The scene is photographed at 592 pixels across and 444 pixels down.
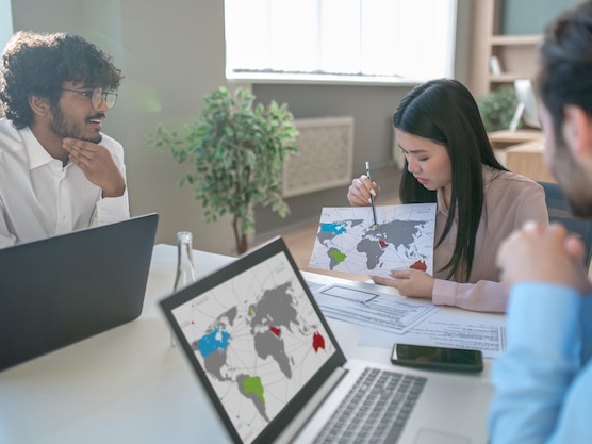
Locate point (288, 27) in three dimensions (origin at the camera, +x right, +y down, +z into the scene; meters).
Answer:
(-0.06, -1.36, 4.24)

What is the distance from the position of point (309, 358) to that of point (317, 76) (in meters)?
3.83

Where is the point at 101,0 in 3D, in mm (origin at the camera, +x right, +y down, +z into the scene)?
(-947, -1080, 2963)

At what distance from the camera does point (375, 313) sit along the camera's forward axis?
134 centimetres

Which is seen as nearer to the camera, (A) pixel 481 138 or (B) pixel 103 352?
(B) pixel 103 352

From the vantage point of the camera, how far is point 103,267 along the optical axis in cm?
116

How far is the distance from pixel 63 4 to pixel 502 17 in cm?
507

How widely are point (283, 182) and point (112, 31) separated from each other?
1575 mm

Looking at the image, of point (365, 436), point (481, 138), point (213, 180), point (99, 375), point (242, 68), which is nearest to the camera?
point (365, 436)

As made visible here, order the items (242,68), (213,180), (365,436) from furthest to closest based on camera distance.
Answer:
1. (242,68)
2. (213,180)
3. (365,436)

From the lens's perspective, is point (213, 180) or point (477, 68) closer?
point (213, 180)

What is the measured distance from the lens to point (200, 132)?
3.08 metres

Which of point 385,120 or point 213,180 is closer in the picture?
point 213,180

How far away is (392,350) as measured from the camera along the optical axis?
3.69ft

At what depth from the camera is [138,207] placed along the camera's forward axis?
324 centimetres

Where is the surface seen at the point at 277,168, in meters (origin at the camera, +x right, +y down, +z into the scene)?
(-0.10, -0.28, 3.23)

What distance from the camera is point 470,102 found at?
5.14ft

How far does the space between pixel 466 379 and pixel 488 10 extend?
242 inches

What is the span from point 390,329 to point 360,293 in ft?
0.78

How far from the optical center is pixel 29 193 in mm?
1574

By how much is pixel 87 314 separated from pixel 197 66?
8.21 ft

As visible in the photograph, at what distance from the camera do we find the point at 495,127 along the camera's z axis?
19.6ft

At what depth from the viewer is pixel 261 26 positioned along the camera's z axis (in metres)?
4.02
